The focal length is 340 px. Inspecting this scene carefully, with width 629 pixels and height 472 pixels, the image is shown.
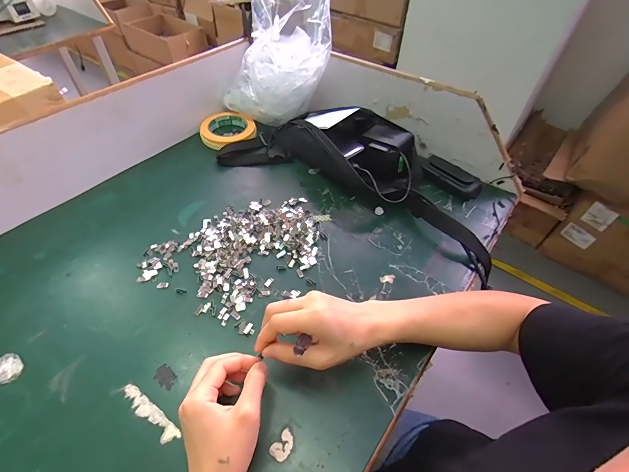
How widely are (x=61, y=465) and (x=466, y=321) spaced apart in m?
0.42

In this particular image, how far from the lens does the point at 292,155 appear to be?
2.024ft

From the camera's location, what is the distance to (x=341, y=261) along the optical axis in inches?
18.73

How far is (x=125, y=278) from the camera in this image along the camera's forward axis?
0.45 meters

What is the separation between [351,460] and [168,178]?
0.49 metres

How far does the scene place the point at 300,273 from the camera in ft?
1.51

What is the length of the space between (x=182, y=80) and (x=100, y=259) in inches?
13.59

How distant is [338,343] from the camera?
12.76 inches

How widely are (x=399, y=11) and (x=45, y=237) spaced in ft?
4.49

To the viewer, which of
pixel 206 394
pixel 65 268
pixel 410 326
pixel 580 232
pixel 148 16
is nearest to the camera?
pixel 206 394

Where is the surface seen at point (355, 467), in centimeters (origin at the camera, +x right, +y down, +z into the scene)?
(3.9, 22.0, 31.9)

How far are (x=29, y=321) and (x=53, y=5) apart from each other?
1.23m

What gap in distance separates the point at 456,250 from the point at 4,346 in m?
0.59

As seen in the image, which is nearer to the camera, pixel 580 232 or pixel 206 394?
pixel 206 394

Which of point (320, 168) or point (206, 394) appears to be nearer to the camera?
point (206, 394)

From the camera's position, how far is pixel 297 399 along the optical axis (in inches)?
14.02

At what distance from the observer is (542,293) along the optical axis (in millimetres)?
1408

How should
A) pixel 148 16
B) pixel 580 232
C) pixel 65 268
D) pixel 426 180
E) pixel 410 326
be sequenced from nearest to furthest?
pixel 410 326
pixel 65 268
pixel 426 180
pixel 580 232
pixel 148 16

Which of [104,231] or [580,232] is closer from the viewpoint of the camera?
[104,231]

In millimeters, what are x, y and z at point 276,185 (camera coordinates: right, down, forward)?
(-67, -87, 583)

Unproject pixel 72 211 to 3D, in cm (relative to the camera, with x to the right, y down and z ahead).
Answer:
(-36.9, -3.7, 51.1)

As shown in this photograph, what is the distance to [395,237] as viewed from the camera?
1.660ft

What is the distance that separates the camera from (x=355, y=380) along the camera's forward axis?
370 mm
